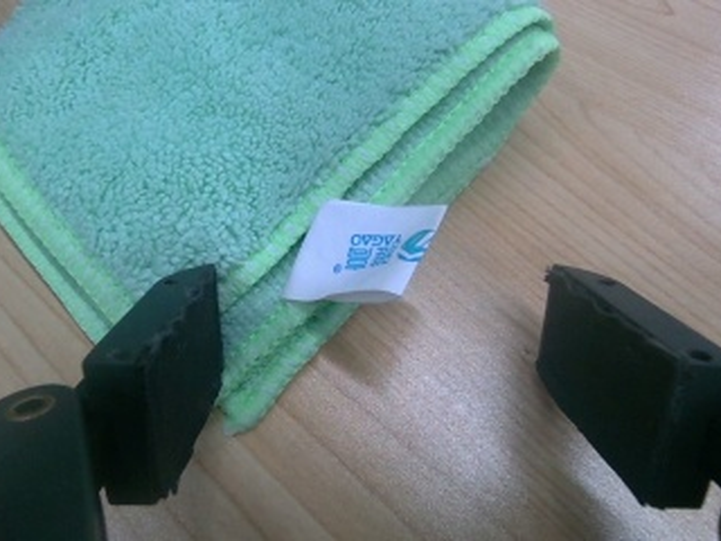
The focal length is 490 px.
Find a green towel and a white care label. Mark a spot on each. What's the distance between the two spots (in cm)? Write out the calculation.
Green towel: pixel (158, 125), depth ≈ 10.0 cm
White care label: pixel (366, 246), depth ≈ 8.2 cm
Gap across the image ≈ 4.9 cm
Depth gap = 10.0 - 8.2 = 1.8 cm
Distance = √(gap across the image² + depth gap²) = √(4.9² + 1.8²) = 5.2 cm
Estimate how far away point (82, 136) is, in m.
0.103
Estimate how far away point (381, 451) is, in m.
0.099
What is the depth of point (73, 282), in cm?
10.4
